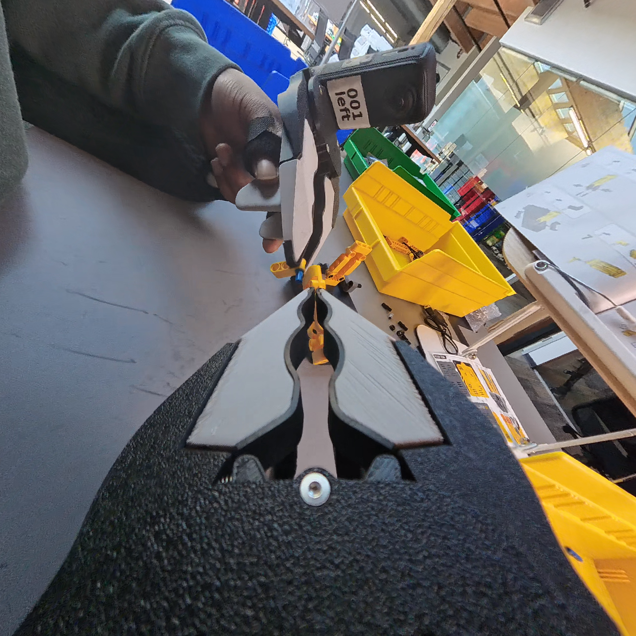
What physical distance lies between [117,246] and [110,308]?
0.056 meters

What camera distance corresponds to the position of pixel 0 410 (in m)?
0.117

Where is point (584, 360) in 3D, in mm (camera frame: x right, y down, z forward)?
(3289, 529, 3289)

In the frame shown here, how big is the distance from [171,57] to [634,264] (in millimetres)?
440

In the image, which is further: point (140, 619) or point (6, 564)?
point (6, 564)

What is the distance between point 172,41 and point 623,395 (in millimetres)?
482

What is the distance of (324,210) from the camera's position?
0.648 feet

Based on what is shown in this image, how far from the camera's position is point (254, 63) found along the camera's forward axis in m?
0.531

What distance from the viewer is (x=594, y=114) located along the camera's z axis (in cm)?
356.1

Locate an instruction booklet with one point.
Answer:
(471, 382)

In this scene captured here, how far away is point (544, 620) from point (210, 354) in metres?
0.188

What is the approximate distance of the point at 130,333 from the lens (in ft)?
0.546

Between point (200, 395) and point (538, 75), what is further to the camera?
point (538, 75)

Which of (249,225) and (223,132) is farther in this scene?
(249,225)

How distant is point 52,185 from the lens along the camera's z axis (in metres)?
0.192

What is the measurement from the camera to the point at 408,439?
0.065 meters

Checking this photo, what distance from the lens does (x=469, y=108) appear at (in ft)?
15.780

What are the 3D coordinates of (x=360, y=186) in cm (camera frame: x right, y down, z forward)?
(7.3, -22.7, 46.1)
